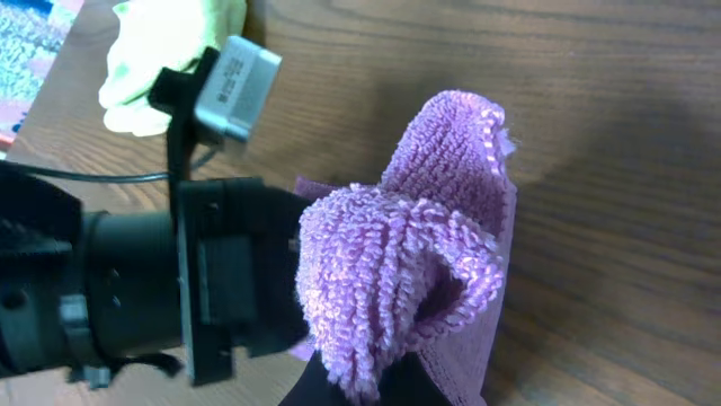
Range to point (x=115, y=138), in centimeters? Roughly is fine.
Looks like 45cm.
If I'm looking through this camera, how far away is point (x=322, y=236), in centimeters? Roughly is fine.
That's 8cm.
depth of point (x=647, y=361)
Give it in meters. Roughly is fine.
0.15m from the camera.
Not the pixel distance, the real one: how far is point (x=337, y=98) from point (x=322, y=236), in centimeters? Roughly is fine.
I'd say 22cm.
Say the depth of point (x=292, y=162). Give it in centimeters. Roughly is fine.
29cm from the camera.
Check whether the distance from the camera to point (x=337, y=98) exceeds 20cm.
Yes.
